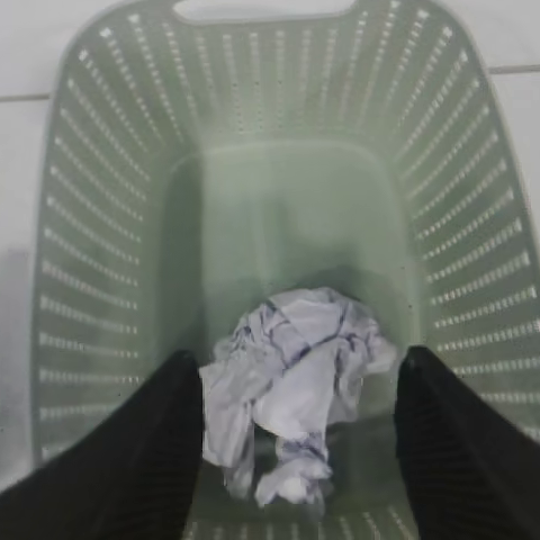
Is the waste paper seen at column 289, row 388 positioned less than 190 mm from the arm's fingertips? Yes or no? Yes.
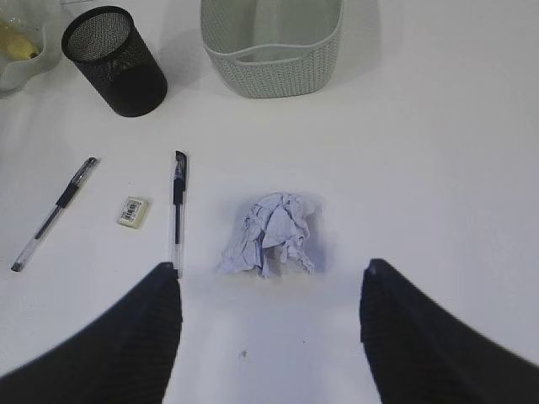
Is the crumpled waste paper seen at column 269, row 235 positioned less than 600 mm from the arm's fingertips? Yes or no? Yes.
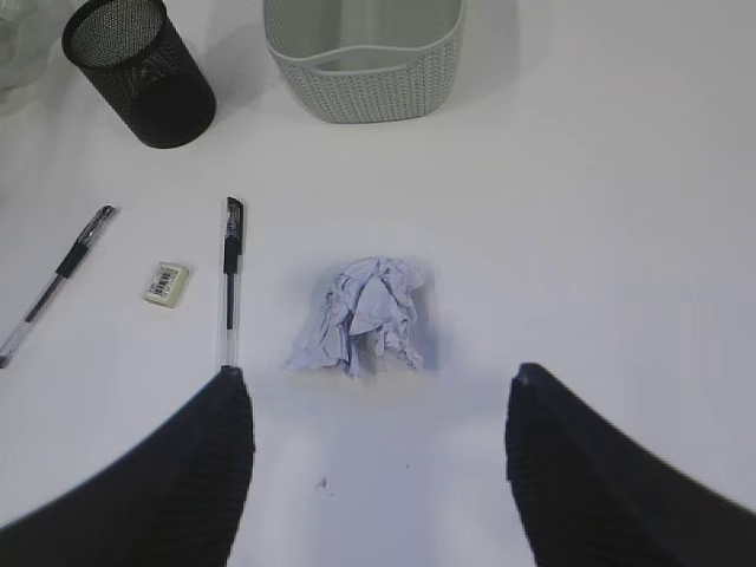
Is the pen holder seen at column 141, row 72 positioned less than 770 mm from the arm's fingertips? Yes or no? Yes.
